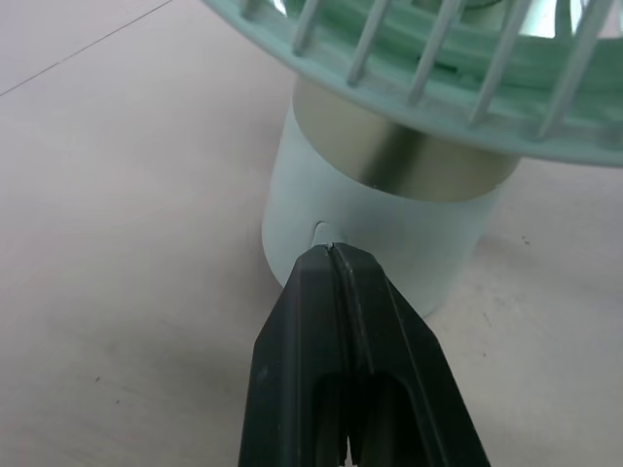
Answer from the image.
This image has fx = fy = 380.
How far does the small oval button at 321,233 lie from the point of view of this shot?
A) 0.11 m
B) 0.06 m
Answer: A)
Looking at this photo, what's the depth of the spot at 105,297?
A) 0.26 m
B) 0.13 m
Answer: B)
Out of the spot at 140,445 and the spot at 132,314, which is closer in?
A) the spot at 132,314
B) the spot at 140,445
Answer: B)
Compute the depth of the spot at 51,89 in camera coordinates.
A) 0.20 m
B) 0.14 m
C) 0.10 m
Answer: A)
